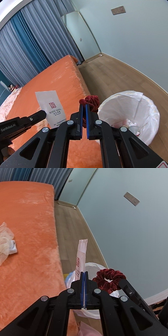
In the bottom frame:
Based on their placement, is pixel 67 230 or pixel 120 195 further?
pixel 67 230

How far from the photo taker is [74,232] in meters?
1.337

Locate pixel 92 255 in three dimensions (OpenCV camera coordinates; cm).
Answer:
(12.6, 4.7, 123.8)

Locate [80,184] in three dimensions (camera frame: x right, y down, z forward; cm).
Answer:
(-8.5, -154.1, 149.3)

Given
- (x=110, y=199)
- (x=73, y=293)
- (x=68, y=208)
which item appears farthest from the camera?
(x=68, y=208)

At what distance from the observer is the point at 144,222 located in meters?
0.709

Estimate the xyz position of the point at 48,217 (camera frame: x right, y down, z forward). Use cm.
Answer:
(-23.0, -22.6, 49.3)

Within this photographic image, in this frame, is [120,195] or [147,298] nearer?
[147,298]

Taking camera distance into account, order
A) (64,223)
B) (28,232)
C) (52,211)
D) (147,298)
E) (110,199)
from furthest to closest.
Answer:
(64,223) → (110,199) → (147,298) → (52,211) → (28,232)

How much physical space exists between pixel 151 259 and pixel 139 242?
228mm

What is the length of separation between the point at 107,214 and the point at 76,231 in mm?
571

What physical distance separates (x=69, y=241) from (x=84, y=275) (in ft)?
3.546

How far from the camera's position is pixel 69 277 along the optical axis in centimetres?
37.3

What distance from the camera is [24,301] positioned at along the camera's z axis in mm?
192

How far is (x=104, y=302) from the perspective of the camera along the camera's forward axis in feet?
0.203

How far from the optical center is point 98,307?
65 millimetres

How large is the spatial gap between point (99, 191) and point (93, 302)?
5.483 feet

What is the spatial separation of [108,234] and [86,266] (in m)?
0.887

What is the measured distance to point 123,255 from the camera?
0.957 meters

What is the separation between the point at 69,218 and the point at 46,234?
1.240m

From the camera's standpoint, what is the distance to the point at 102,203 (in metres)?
1.208

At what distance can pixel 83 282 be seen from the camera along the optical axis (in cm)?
10.0

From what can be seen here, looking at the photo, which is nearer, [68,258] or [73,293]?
[73,293]
